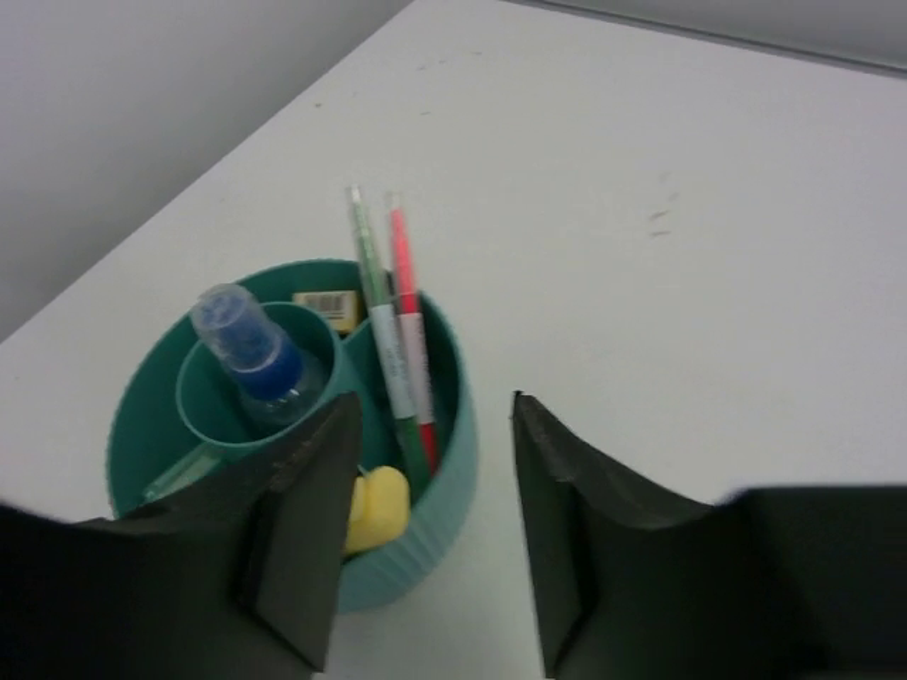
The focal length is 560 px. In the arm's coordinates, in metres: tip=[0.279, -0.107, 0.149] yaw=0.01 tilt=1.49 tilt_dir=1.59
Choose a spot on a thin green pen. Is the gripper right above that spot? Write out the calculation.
Thin green pen: pixel (379, 301)
Where the gripper would land: (460, 521)
Gap right in the image ≈ -0.029 m
Gap up in the image ≈ 0.076 m
Image right, in the arm's axes = (cos(yaw), sin(yaw)) = (cos(0.01), sin(0.01)) = (1.000, 0.010)
Image up, in the arm's axes = (-sin(yaw), cos(yaw)) = (-0.010, 1.000)
Move = gap right * image right + gap up * image up = -0.029 * (1.000, 0.010) + 0.076 * (-0.010, 1.000) = (-0.030, 0.076) m
New position = tip + move = (0.279, -0.107) + (-0.030, 0.076) = (0.249, -0.031) m
Length of the move = sqrt((-0.030)^2 + 0.076^2) = 0.082 m
Lined up (within 0.02 m)? 0.082 >= 0.02, so no
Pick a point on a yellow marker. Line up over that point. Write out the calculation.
Yellow marker: pixel (379, 509)
Where the gripper would land: (460, 521)
Gap right in the image ≈ -0.021 m
Gap up in the image ≈ -0.013 m, after correcting for the viewing angle (in raw pixels, the point is above the landing spot)
Image right, in the arm's axes = (cos(yaw), sin(yaw)) = (cos(0.01), sin(0.01)) = (1.000, 0.010)
Image up, in the arm's axes = (-sin(yaw), cos(yaw)) = (-0.010, 1.000)
Move = gap right * image right + gap up * image up = -0.021 * (1.000, 0.010) + (-0.013) * (-0.010, 1.000) = (-0.021, -0.013) m
New position = tip + move = (0.279, -0.107) + (-0.021, -0.013) = (0.258, -0.120) m
Length of the move = sqrt((-0.021)^2 + (-0.013)^2) = 0.025 m
Lined up before moving (within 0.02 m)? 0.025 >= 0.02, so no
